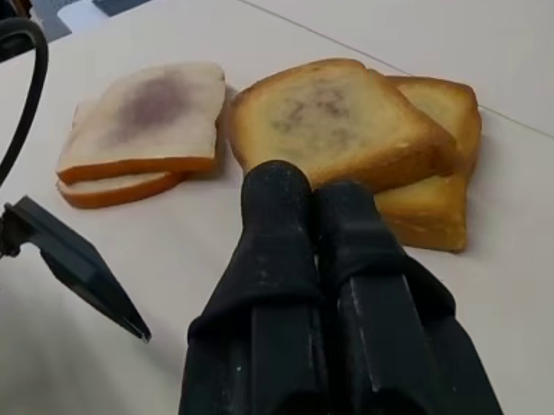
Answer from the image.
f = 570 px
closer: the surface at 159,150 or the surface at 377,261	the surface at 377,261
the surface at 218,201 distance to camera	35 centimetres
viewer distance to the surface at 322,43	48 centimetres
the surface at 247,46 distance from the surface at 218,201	21 centimetres
